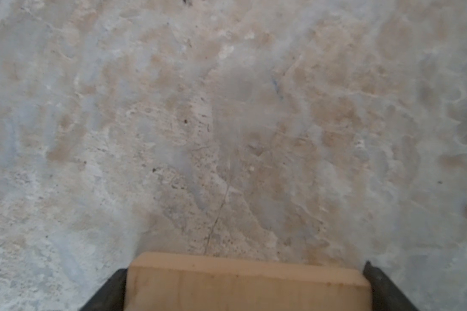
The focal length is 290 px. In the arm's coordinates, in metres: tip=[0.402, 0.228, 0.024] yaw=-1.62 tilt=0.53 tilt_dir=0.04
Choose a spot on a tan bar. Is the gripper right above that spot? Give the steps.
Tan bar: pixel (247, 306)
Where the gripper would land: (242, 285)
Gap right in the picture ≈ 0.002 m
Gap up in the picture ≈ 0.001 m
Picture right, in the arm's axes = (cos(yaw), sin(yaw)) = (cos(-1.62), sin(-1.62)) = (-0.049, -0.999)
Picture up, in the arm's axes = (-sin(yaw), cos(yaw)) = (0.999, -0.049)
Move = gap right * picture right + gap up * picture up = 0.002 * (-0.049, -0.999) + 0.001 * (0.999, -0.049) = (0.001, -0.002) m
Target = tip + move = (0.402, 0.228) + (0.001, -0.002) = (0.403, 0.226) m
Distance to move = sqrt(0.001^2 + (-0.002)^2) = 0.002 m
Lined up (within 0.02 m)? 0.002 < 0.02, so yes
